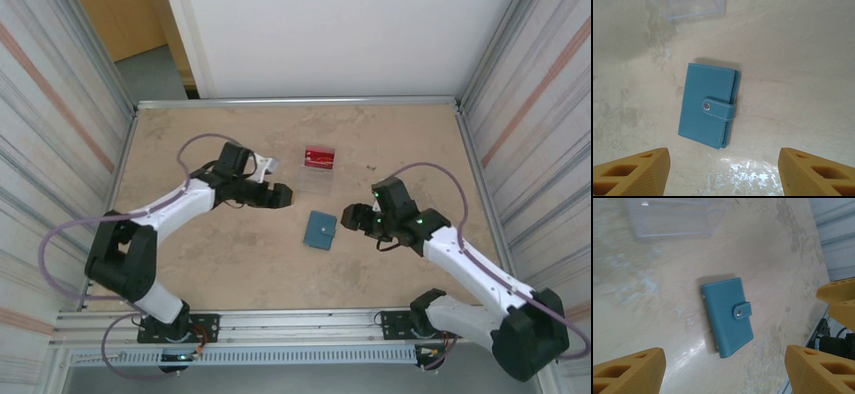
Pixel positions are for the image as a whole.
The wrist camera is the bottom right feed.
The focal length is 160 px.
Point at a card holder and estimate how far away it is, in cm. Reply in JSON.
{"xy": [728, 316], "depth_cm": 22.8}
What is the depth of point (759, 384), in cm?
29.1
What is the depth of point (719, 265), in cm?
24.9
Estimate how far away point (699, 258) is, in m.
0.226
